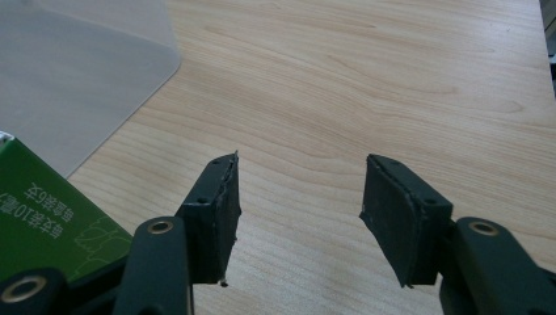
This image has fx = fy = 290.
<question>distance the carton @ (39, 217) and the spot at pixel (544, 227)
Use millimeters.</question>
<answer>I'd say 214 mm.</answer>
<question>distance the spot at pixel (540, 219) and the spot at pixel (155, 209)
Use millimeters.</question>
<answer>I'd say 204 mm.</answer>
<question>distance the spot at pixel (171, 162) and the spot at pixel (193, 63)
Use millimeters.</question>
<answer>I'd say 96 mm.</answer>
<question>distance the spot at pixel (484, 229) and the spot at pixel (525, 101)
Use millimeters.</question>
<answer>I'd say 190 mm.</answer>
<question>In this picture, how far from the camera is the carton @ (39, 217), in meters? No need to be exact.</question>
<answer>It's 0.08 m away.</answer>
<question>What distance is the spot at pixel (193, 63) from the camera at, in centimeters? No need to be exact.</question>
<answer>The spot at pixel (193, 63) sits about 23 cm away.</answer>
